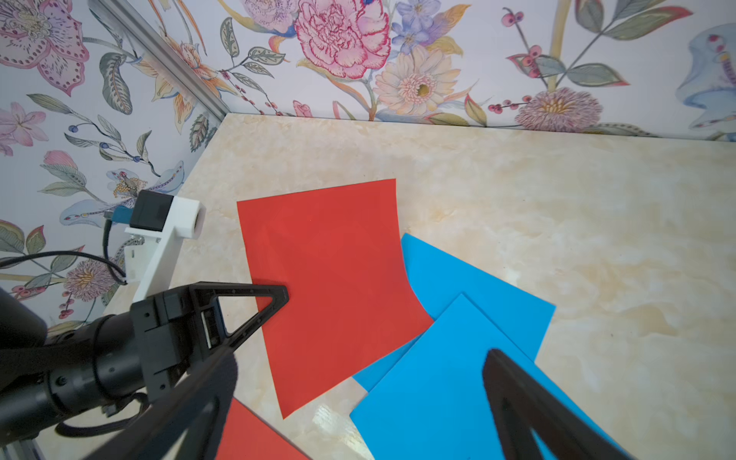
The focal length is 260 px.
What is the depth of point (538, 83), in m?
0.32
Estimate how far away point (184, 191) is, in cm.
60.9
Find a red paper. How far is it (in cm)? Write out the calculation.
Location: (323, 243)
Opposite edges: (318, 190), (357, 372)
Size in pixels = sqrt((357 - 318)**2 + (372 - 190)**2) = 186 px
Actual size ~ 19.1 cm
Distance = focal length * actual size / size in pixels = 260 * 19.1 / 186 = 26.7 cm
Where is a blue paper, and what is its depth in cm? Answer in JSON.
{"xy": [443, 278], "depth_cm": 33.4}
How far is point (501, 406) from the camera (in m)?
0.09
